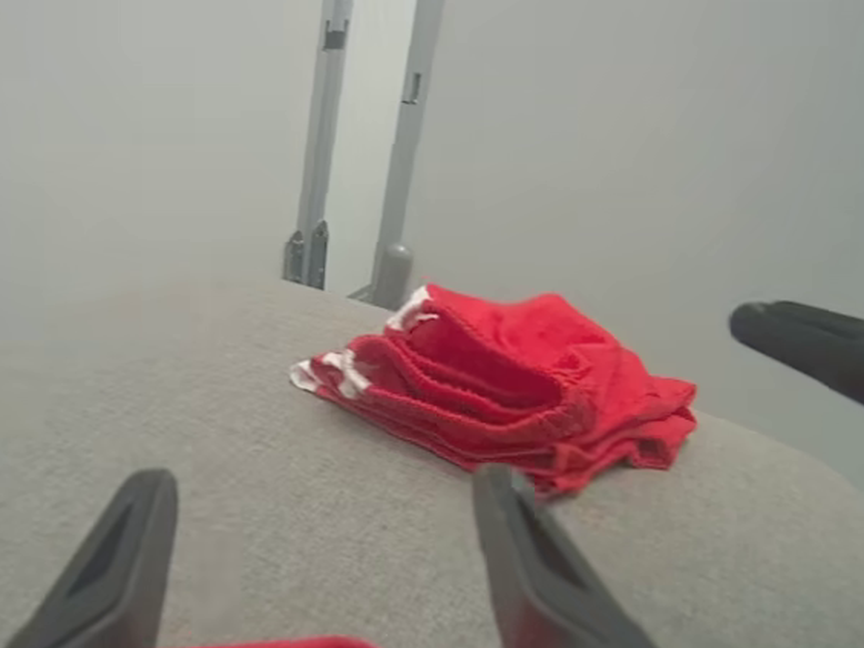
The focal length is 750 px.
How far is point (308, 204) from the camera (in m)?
1.081
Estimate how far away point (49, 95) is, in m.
0.668
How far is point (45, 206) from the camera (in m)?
0.710
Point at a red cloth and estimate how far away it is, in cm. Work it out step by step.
Location: (498, 383)
Opposite edges: (388, 324), (674, 457)
Span in the image = √((674 - 388)² + (457 - 324)²) = 315 px
Actual span ≈ 15.4 cm
Distance = focal length · actual span / span in the image = 750 · 15.4 / 315 = 36.7 cm
